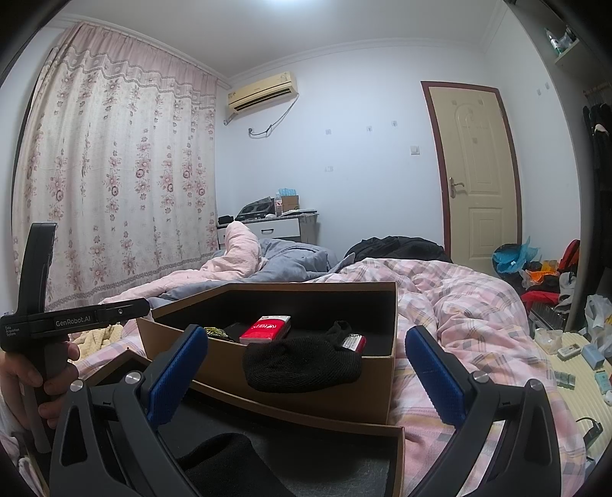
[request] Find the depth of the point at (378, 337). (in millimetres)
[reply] 333 mm
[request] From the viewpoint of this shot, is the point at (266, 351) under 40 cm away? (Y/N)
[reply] Y
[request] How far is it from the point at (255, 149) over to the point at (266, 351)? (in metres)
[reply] 2.547 m
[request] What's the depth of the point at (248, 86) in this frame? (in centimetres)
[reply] 199.1 cm
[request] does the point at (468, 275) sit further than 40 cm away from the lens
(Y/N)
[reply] Y
